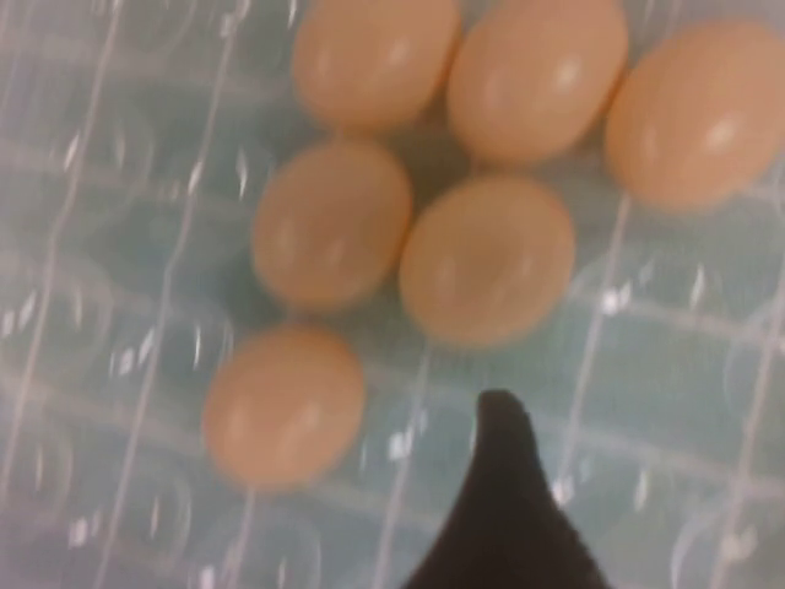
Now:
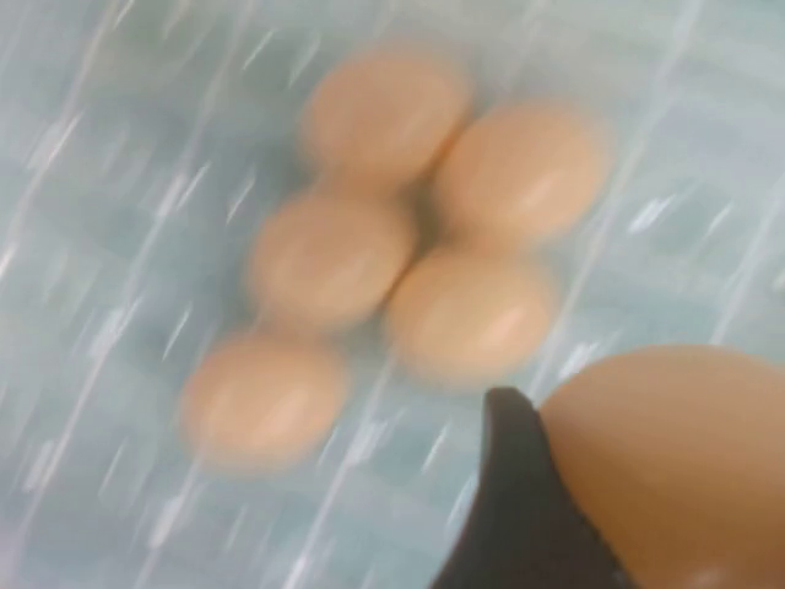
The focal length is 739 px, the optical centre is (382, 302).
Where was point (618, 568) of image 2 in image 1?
on the gripper
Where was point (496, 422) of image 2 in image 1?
on the gripper
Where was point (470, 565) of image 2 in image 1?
on the gripper
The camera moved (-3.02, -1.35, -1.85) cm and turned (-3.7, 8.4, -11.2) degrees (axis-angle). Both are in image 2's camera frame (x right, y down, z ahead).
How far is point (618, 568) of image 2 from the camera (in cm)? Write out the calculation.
Same point in image 1: it moves with the camera, so can't triangulate
Depth by eye ≈ 6.6 cm
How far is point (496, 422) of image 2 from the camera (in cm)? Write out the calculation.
Same point in image 1: it moves with the camera, so can't triangulate
Depth by eye ≈ 10.0 cm
